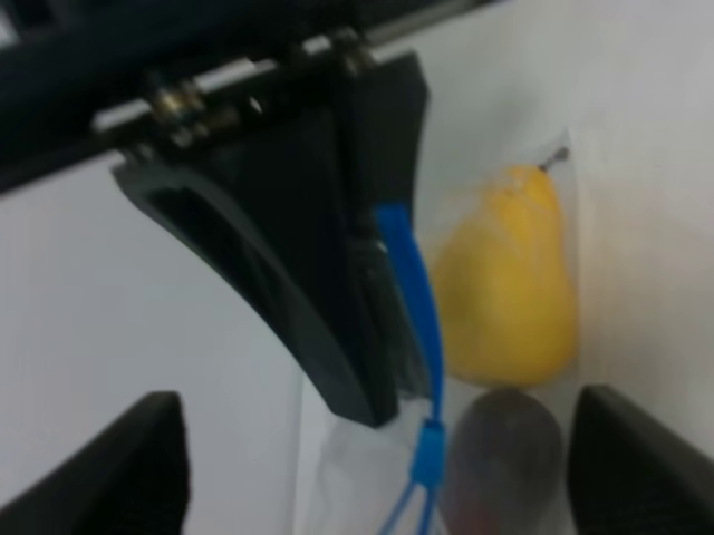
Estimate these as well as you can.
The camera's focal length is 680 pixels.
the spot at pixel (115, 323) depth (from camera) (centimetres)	36.2
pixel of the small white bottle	Small white bottle not visible.
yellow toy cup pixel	Yellow toy cup not found.
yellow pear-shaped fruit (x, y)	(507, 290)
